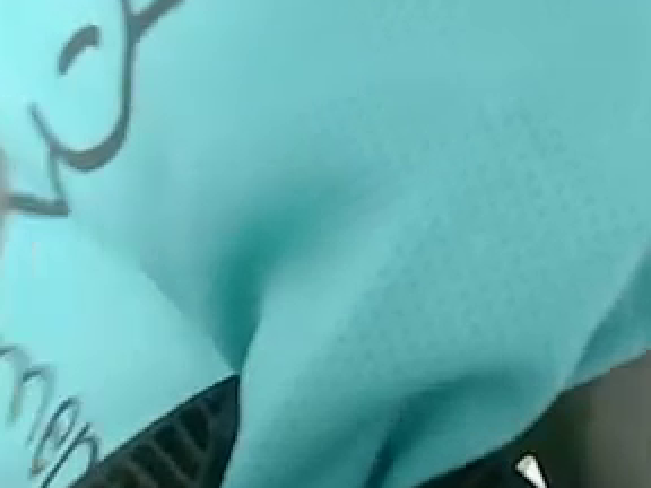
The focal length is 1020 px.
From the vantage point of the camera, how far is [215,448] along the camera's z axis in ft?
0.384

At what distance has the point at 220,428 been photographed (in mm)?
121

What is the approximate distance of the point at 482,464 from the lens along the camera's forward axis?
11.2 centimetres

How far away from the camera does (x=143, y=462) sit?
0.368 feet
